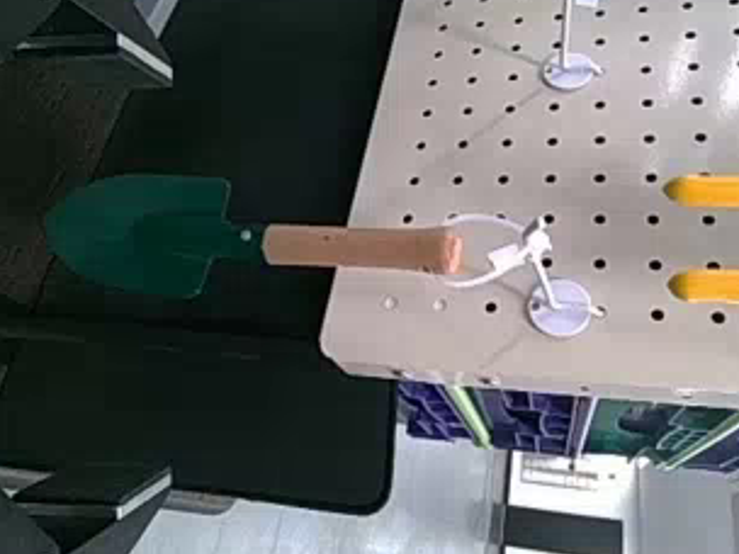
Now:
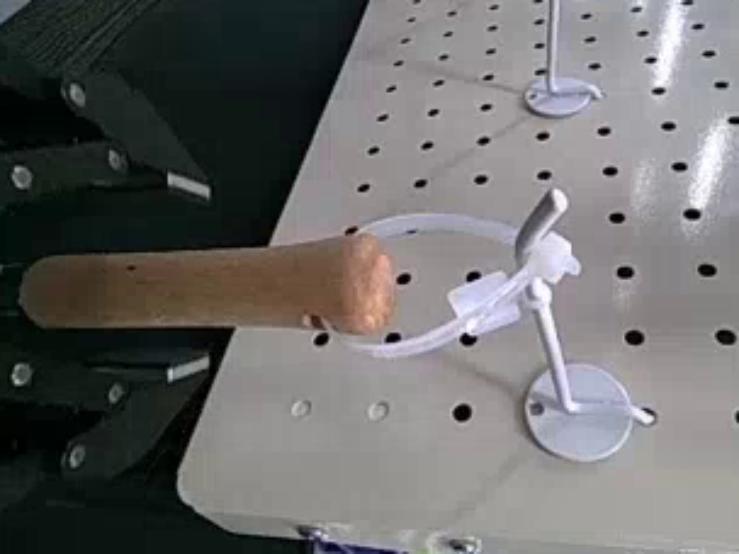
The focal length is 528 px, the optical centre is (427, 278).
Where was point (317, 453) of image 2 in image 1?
[403, 329]
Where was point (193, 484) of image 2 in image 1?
[331, 347]
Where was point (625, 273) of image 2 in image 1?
[600, 219]
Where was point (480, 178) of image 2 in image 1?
[506, 142]
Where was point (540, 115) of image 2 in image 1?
[553, 88]
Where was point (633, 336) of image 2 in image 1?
[599, 263]
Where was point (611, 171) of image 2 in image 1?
[600, 140]
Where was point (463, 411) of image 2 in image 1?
[491, 307]
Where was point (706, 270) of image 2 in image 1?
[652, 220]
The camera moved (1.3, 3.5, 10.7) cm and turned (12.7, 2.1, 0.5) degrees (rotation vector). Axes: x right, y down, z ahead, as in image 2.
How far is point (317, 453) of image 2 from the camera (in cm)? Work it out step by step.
Same point in image 1: (403, 329)
Lens distortion: small
Without the rotation = (403, 329) rotated by (-12.7, -2.1, -0.5) degrees = (383, 452)
Disparity in x = 383 - 317 = 66 px
Pixels from centre = 383 - 427 = -44 px
Depth = (focal length * move right - pixels from centre * move ahead) / disparity = (528 * 1.3 - (-44) * 10.7) / 66 = (686.4 - (-470.8)) / 66 = 1157.2 / 66 = 17.5 cm
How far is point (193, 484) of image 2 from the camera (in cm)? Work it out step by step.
Same point in image 1: (331, 347)
Lens distortion: small
Without the rotation = (331, 347) rotated by (-12.7, -2.1, -0.5) degrees = (306, 474)
Disparity in x = 306 - 193 = 113 px
Pixels from centre = 306 - 427 = -121 px
Depth = (focal length * move right - pixels from centre * move ahead) / disparity = (528 * 1.3 - (-121) * 10.7) / 113 = (686.4 - (-1294.7)) / 113 = 1981.1 / 113 = 17.5 cm
